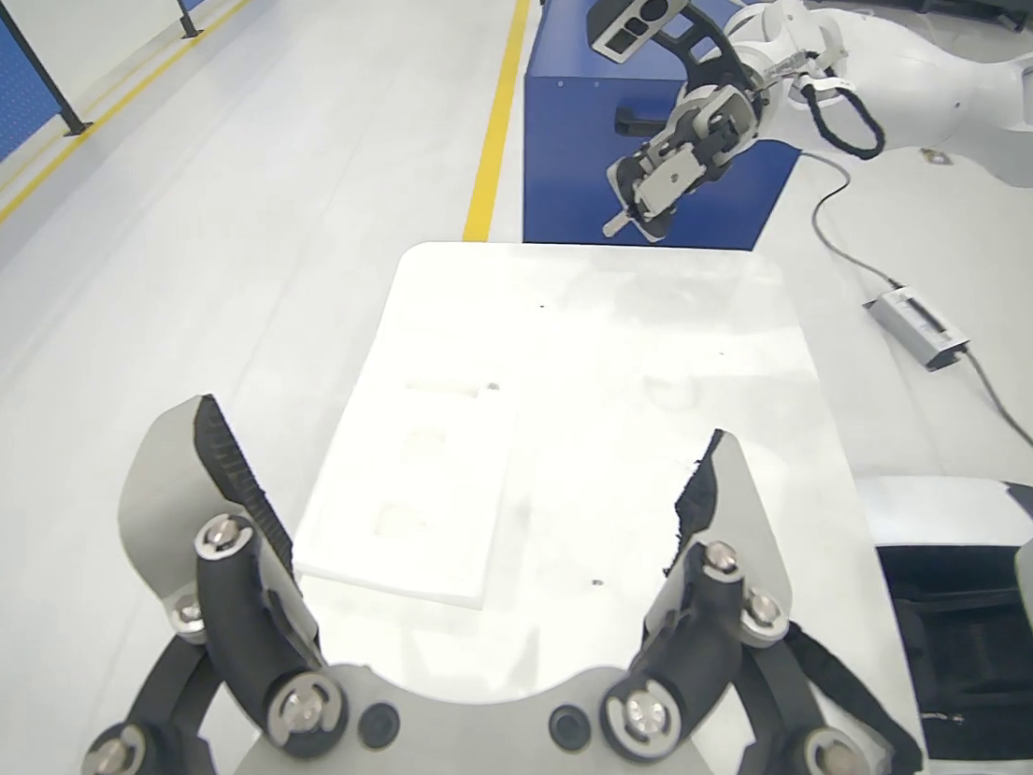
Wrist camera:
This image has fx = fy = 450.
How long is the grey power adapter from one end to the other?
Judging from the image, the grey power adapter is about 28.4 cm long.
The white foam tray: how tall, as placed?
The white foam tray rises 4.1 cm from the table.
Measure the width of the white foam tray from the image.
The physical width of the white foam tray comes out to 20.0 cm.
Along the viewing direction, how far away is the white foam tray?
Looking through the camera, the white foam tray is about 48.0 cm away.
